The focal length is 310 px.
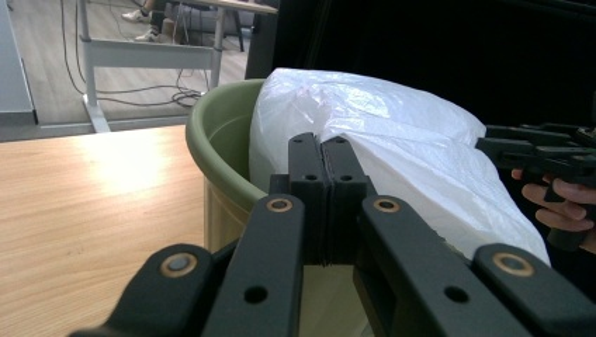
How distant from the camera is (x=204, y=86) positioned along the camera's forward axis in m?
2.434

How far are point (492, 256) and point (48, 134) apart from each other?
186.7 centimetres

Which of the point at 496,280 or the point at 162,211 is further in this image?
the point at 162,211

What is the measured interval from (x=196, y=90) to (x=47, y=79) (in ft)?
2.966

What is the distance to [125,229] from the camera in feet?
1.137

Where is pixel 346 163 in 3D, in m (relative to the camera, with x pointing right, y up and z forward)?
(0.015, 0.002, 0.097)

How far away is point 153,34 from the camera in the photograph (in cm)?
303.7

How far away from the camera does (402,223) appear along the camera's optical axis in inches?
2.70

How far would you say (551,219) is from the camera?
292mm

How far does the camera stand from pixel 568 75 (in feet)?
2.946

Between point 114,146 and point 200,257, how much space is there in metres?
0.490

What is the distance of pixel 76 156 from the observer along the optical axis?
431mm

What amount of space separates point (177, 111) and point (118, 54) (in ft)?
1.507

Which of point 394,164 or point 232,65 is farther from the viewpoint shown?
point 232,65

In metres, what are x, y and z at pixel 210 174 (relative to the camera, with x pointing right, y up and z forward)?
(-0.043, -0.003, 0.151)

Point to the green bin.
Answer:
(225, 150)

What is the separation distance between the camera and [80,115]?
64.81 inches
